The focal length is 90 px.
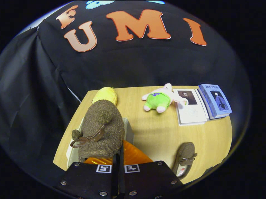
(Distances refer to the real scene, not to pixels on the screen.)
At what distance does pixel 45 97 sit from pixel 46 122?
0.925 ft

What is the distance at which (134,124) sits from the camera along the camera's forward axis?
1.494 ft

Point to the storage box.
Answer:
(128, 131)

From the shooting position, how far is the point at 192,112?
15.91 inches

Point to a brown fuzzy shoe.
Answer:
(100, 129)

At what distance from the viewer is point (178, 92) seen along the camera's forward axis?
1.747 ft

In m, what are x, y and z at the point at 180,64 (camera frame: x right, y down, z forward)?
(0.362, -0.292, 0.562)

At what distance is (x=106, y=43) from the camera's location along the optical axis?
51.1 cm

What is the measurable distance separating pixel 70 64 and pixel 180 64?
95.0 cm

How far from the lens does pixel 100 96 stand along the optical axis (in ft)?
1.599

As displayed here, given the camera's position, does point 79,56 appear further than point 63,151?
Yes

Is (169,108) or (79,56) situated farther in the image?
(79,56)

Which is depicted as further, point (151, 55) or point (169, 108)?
point (151, 55)

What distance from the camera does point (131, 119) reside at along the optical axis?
481 mm

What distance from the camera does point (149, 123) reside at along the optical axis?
0.448 m

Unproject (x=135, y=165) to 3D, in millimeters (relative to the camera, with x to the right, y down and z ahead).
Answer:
(6, 71, 65)

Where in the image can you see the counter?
[160,132]

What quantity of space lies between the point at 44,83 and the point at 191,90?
125.6 cm

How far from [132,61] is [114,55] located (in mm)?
140

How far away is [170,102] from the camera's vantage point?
1.384ft
